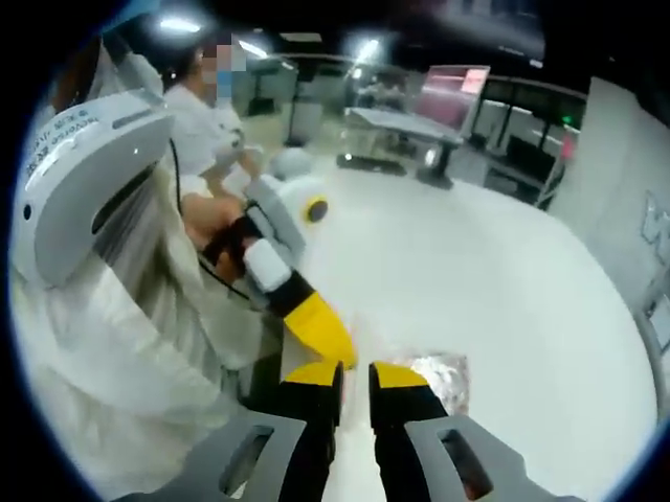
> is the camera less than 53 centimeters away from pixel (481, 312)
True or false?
true
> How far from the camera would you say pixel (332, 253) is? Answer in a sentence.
Pixel (332, 253) appears at a camera distance of 26.1 centimeters.
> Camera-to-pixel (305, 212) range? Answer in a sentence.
Pixel (305, 212) lies at roughly 17.5 centimeters from the camera.
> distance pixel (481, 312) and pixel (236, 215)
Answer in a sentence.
Pixel (236, 215) lies at a distance from pixel (481, 312) of about 27.4 centimeters.
